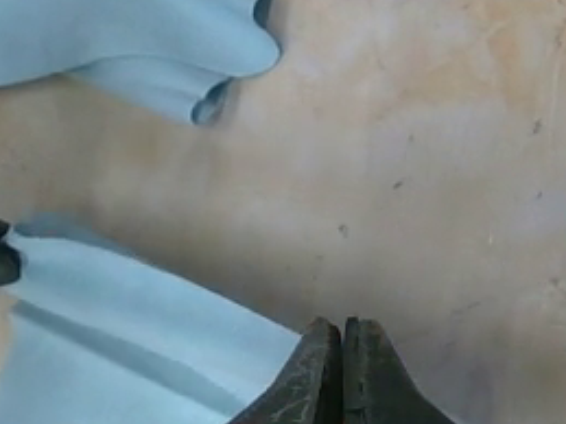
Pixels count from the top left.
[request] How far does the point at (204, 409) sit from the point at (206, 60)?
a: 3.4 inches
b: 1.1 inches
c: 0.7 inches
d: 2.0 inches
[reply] a
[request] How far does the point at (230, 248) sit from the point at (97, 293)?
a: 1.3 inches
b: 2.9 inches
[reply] a
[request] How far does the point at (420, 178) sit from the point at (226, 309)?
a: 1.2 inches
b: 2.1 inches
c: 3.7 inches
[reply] b
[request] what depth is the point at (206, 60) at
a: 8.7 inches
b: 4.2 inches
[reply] a
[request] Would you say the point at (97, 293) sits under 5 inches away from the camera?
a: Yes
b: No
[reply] b
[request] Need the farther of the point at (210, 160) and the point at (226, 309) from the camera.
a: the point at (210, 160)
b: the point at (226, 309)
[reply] a
